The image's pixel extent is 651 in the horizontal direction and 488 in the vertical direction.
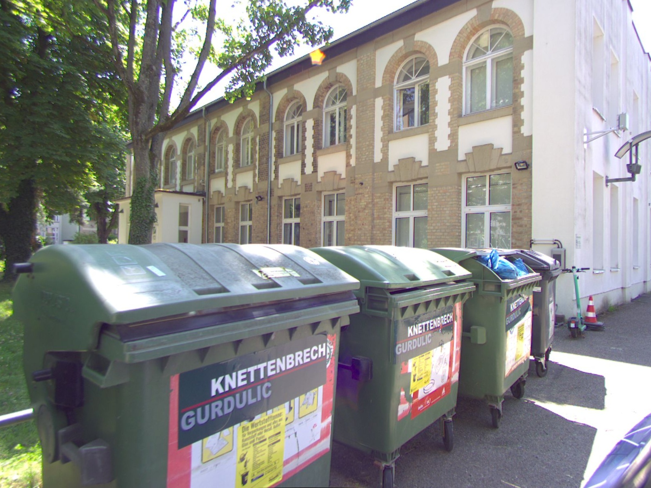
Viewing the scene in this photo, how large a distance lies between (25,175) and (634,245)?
59.8 feet

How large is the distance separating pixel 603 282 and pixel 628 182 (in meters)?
3.93

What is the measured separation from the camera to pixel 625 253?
12142mm

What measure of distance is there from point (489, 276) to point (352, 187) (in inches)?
372

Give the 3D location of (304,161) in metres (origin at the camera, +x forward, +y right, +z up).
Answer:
(14.09, -0.76, 2.78)

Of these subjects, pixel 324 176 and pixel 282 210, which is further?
pixel 282 210

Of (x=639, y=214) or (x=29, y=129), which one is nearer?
(x=29, y=129)

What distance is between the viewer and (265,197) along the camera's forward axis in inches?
607

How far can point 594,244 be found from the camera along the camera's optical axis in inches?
410

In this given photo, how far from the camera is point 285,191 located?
14707 mm

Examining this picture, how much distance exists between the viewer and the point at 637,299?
1298 centimetres

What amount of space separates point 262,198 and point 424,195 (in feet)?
21.5

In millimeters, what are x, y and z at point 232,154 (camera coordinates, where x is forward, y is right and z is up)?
(17307, -4031, 3722)

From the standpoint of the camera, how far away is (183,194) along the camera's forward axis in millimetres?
18027

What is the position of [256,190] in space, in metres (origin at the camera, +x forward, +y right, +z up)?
(16.05, -2.77, 2.04)

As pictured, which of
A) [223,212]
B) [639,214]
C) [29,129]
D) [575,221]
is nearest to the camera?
[575,221]

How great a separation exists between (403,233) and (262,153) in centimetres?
670

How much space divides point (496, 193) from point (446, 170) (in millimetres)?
1348

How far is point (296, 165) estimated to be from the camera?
14.5 metres

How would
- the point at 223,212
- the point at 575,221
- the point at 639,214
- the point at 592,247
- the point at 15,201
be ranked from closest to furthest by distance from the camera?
the point at 575,221
the point at 592,247
the point at 15,201
the point at 639,214
the point at 223,212

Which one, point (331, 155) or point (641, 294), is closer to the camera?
point (331, 155)

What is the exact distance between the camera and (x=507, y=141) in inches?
375

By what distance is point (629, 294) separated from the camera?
12.1 metres
